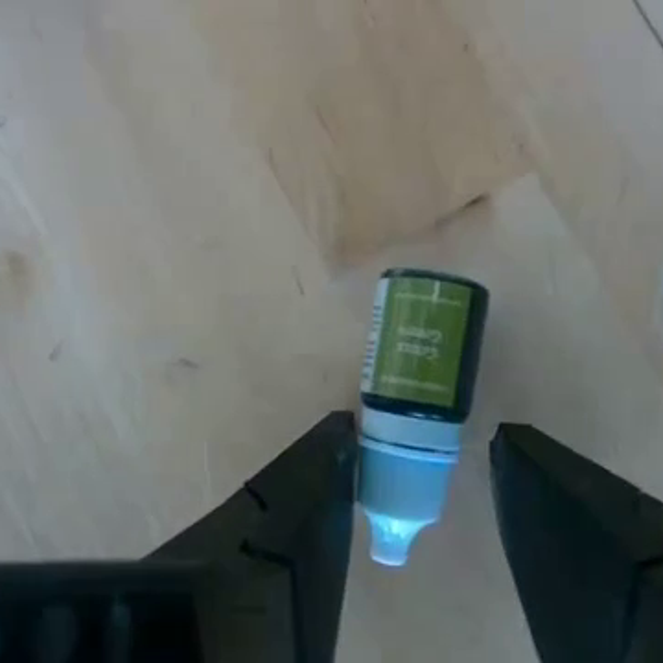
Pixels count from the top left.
<question>Estimate the physical length of the bottle from the picture. (Unit: inches) Answer in a sentence.</question>
<answer>I'd put the bottle at 2.0 in.</answer>
<question>Judging by the image, how wide do you think the bottle is (inches)? Tell me briefly.</question>
<answer>About 0.7 in.</answer>
